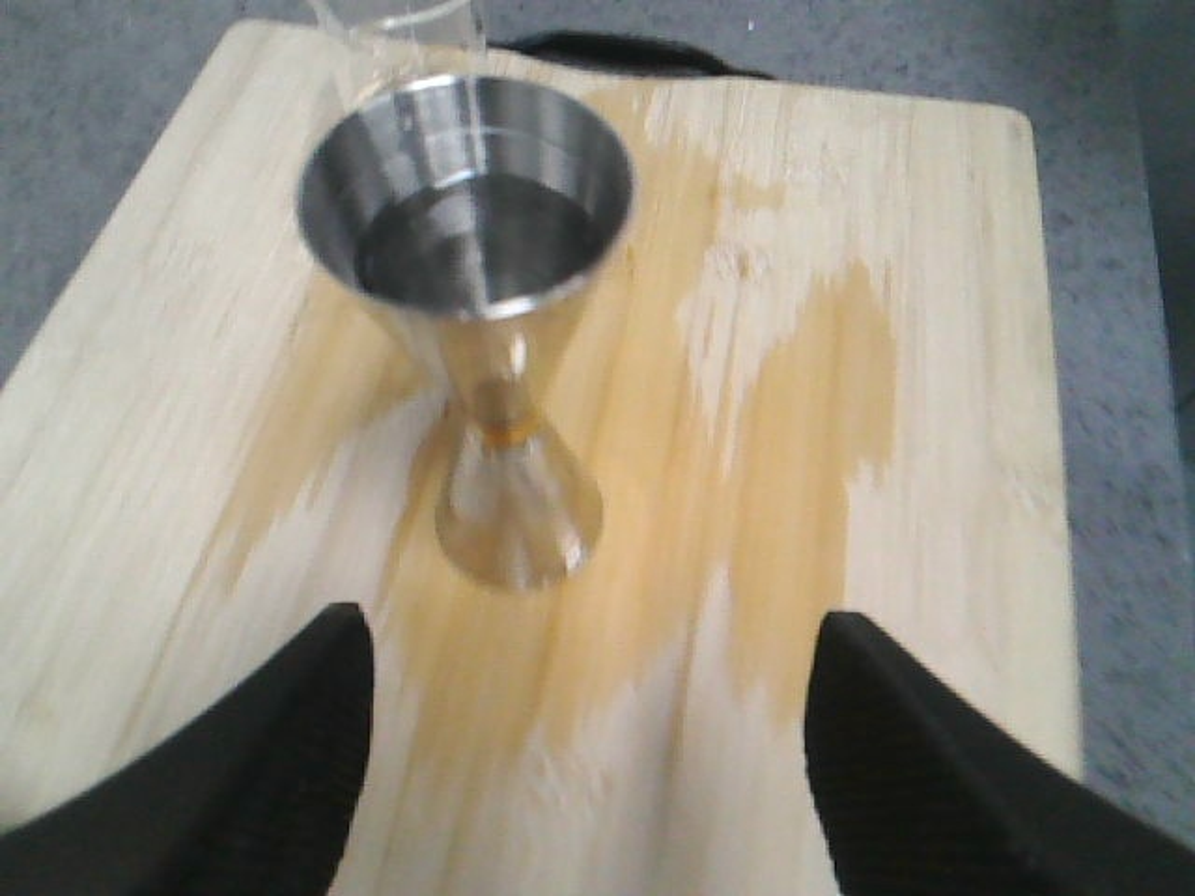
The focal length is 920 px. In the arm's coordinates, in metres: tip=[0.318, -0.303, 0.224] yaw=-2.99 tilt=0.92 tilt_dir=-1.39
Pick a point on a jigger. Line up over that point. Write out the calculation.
Jigger: pixel (467, 200)
Spot straight below the gripper: (594, 802)
Gap right in the picture ≈ -0.020 m
Gap up in the picture ≈ 0.068 m
Picture right, in the arm's axes = (cos(yaw), sin(yaw)) = (cos(-2.99), sin(-2.99)) = (-0.989, -0.151)
Picture up, in the arm's axes = (-sin(yaw), cos(yaw)) = (0.151, -0.989)
Move = gap right * picture right + gap up * picture up = -0.020 * (-0.989, -0.151) + 0.068 * (0.151, -0.989) = (0.030, -0.064) m
Goal = tip + move = (0.318, -0.303) + (0.030, -0.064) = (0.348, -0.367) m
Distance to move = sqrt(0.030^2 + (-0.064)^2) = 0.071 m
Lined up already (within 0.02 m)? 0.071 >= 0.02, so no
